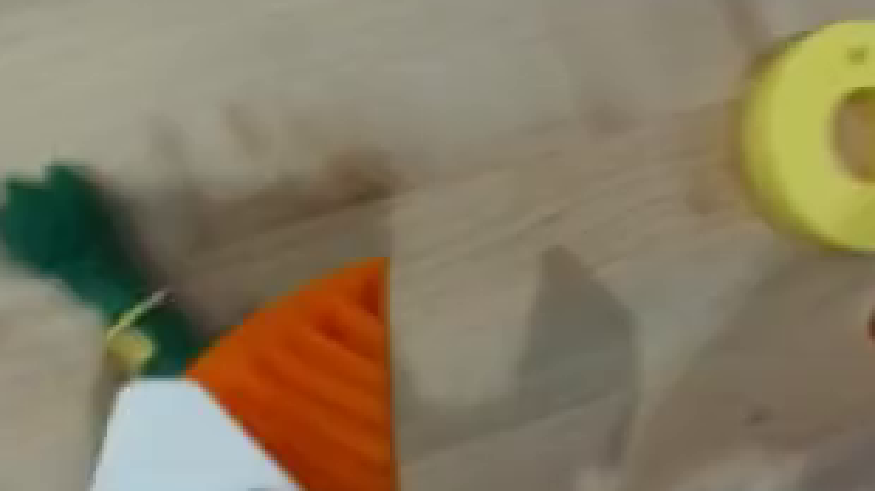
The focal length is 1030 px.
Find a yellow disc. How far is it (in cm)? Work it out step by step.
Location: (867, 215)
Opposite edges: (858, 21), (858, 249)
Size in the image = 249 − 21 = 228 px
Physical size ≈ 9.0 cm
Distance from the camera = focal length × physical size ÷ size in the image = 1030 × 9.0 ÷ 228 = 40.7 cm
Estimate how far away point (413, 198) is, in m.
0.376
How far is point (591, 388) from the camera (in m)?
0.383
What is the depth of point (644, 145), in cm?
40.3
